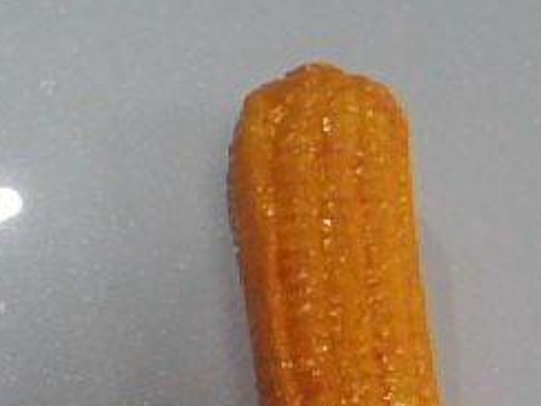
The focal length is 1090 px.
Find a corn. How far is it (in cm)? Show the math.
Pixel: (318, 163)
Edge pixels: (254, 351), (426, 331)
Span in the image = √((426 - 254)² + (351 - 331)²) = 173 px
True span ≈ 3.9 cm
Depth = focal length × true span / span in the image = 1090 × 3.9 / 173 = 24.6 cm
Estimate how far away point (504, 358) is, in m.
0.28
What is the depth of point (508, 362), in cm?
28.1
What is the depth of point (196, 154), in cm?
31.4
